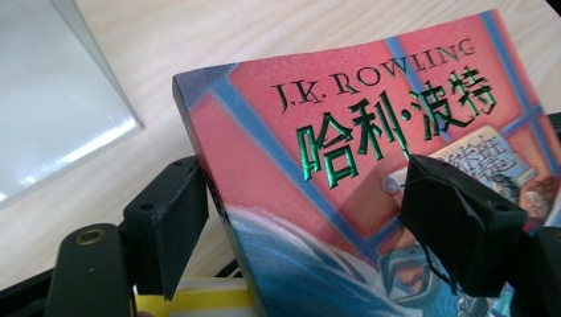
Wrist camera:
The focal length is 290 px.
Operator: What is the depth value of point 409,252, in cm? Just the number.
Robot: 9.1
Operator: camera to point 412,214 distance pls
Answer in cm. Just the number.
Robot: 8.7
Operator: Estimate depth: point 377,297. Answer in cm. Just the number.
Robot: 8.4
Operator: closer one? point 458,87 / point 318,266
Robot: point 318,266
Operator: Give me the direct distance from point 406,160 to point 412,214. Answer in cm. Just the number.
Robot: 2.0
